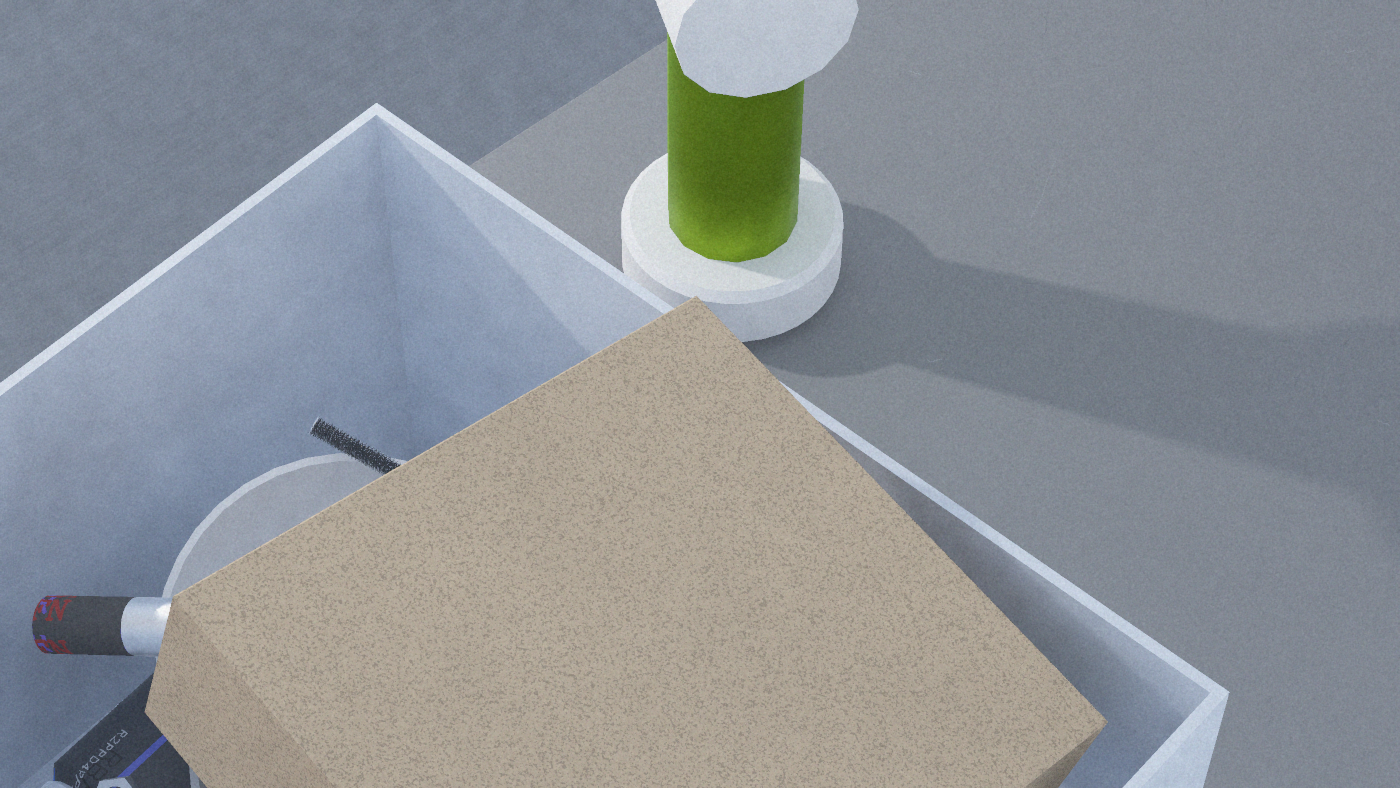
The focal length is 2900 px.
The battery @ (x=100, y=625) from the surface at (x=530, y=359), distance? Report lengths in meters. Return JSON. -> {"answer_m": 0.212}
Which is the more distant of the surface at (x=751, y=491) and the surface at (x=331, y=311)? Return JSON. -> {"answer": "surface at (x=331, y=311)"}
Can you see whether the surface at (x=447, y=228) or the surface at (x=162, y=69) is farther from the camera? Return JSON. -> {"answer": "surface at (x=162, y=69)"}
Depth to the battery @ (x=100, y=625), please. Report lengths in meters. Return JSON. -> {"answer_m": 1.025}
Is the surface at (x=390, y=180) farther from the camera than the surface at (x=541, y=567), or is it the other way around? Return JSON. -> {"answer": "surface at (x=390, y=180)"}
what depth is the surface at (x=530, y=359) at
Report lengths in meters. Return JSON. -> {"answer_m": 1.146}
